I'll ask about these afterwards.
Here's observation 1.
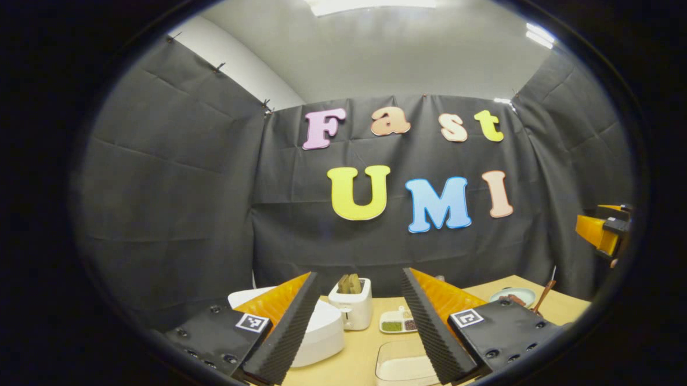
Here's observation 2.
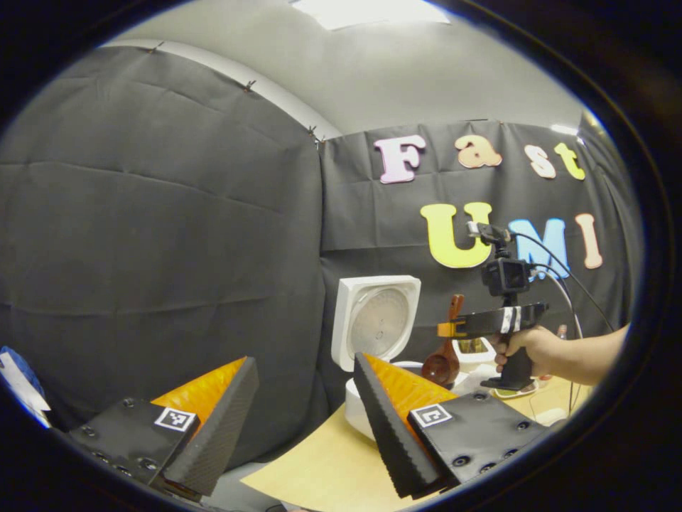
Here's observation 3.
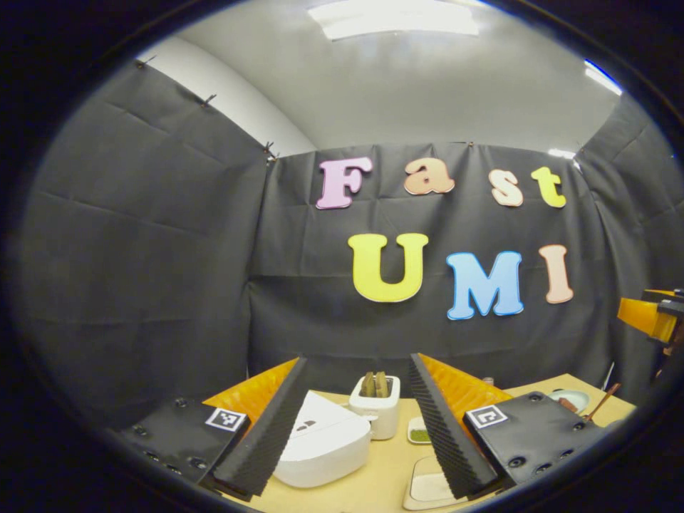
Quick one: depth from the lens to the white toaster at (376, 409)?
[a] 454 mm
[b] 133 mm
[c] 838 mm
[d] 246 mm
[a] 454 mm
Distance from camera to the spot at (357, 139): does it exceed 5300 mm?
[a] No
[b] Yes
[a] No
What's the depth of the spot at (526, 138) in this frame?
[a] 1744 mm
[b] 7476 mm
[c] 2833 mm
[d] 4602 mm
[a] 1744 mm
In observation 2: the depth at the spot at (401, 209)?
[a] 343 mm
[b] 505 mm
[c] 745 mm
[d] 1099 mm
[d] 1099 mm
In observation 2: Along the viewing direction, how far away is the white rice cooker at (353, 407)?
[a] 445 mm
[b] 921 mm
[a] 445 mm
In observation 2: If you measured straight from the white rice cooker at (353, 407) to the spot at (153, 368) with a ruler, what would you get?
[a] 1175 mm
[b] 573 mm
[b] 573 mm
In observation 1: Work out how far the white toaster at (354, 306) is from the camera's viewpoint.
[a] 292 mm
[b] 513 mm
[b] 513 mm
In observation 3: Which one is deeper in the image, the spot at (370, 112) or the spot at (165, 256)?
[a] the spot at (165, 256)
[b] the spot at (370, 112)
[b] the spot at (370, 112)
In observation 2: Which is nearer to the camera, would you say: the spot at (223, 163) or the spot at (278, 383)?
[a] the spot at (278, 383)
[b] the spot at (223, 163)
[b] the spot at (223, 163)
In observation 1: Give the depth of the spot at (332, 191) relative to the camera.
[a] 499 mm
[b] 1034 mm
[b] 1034 mm
